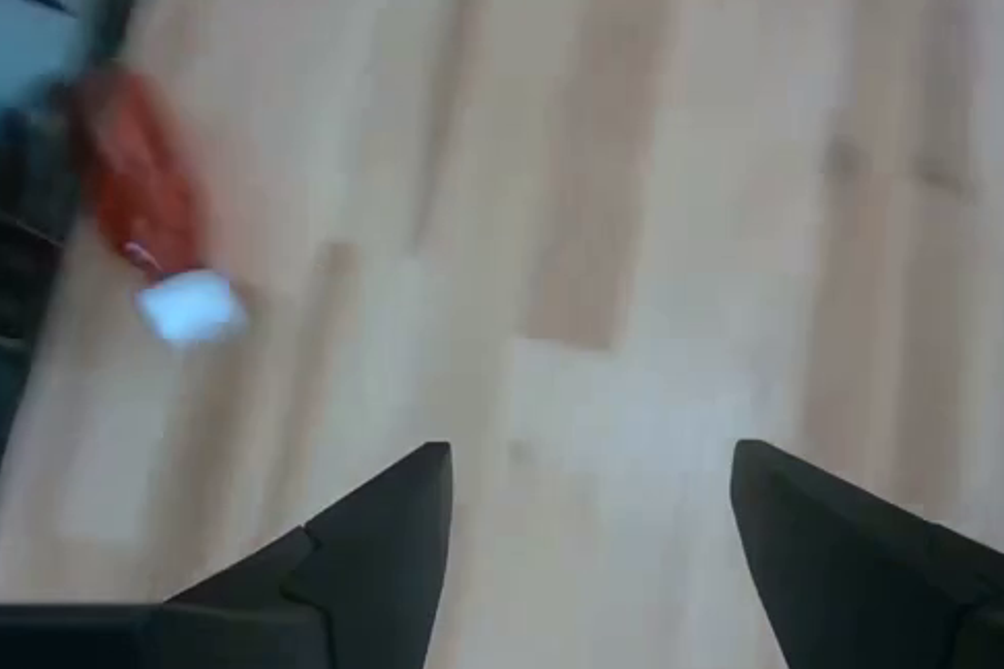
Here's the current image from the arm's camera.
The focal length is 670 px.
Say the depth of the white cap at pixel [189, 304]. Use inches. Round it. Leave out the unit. 11
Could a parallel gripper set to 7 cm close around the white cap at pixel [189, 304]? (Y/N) Y
